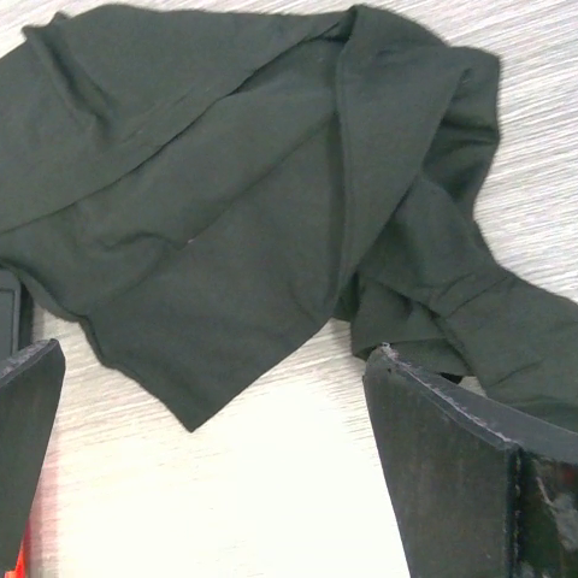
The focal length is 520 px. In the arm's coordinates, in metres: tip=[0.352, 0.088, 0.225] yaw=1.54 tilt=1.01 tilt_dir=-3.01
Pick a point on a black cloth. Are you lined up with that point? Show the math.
Black cloth: at (214, 169)
Going straight down, the gripper lands at: (294, 357)
Offset right in the picture ~ -0.041 m
Offset up in the picture ~ 0.116 m
Picture right, in the arm's axes = (cos(yaw), sin(yaw)) = (cos(1.54), sin(1.54)) = (0.031, 1.000)
Picture up, in the arm's axes = (-sin(yaw), cos(yaw)) = (-1.000, 0.031)
Move = offset right * picture right + offset up * picture up = -0.041 * (0.031, 1.000) + 0.116 * (-1.000, 0.031) = (-0.117, -0.037) m
Target = tip + move = (0.352, 0.088) + (-0.117, -0.037) = (0.235, 0.051) m
Distance to move = sqrt((-0.117)**2 + (-0.037)**2) = 0.123 m
Lined up (within 0.02 m)? 0.123 >= 0.02, so no
